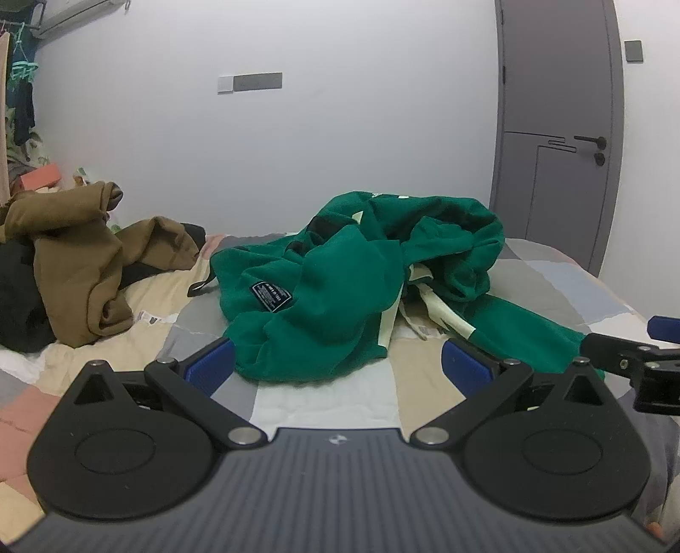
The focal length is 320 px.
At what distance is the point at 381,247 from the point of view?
0.469 meters

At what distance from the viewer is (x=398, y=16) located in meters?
1.295

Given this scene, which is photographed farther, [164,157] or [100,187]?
[164,157]

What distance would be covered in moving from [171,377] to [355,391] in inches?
12.36

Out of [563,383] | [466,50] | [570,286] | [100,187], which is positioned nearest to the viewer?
[563,383]

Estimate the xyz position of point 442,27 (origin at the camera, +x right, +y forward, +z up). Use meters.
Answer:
(0.578, 1.327, 1.365)

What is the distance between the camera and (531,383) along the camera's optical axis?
83mm

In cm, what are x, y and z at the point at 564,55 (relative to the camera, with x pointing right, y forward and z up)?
(102.2, 91.0, 97.1)

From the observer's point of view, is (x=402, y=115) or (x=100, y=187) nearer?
(x=100, y=187)

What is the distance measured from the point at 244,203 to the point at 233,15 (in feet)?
3.552

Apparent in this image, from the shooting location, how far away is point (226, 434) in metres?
0.060

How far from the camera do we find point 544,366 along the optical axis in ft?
1.171

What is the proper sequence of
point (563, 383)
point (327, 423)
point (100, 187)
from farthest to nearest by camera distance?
point (100, 187)
point (327, 423)
point (563, 383)

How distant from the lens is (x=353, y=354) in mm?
395

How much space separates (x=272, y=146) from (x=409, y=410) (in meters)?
1.525

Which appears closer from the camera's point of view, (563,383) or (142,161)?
(563,383)

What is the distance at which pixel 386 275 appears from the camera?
16.65 inches

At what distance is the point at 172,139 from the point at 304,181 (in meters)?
0.788

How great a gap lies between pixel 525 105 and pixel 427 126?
0.578 meters

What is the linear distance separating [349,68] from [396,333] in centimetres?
148.7

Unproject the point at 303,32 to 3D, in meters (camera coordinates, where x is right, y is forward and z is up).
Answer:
(-0.189, 1.307, 1.232)

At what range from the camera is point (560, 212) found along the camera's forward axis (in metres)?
1.166

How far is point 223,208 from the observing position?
165.8 cm
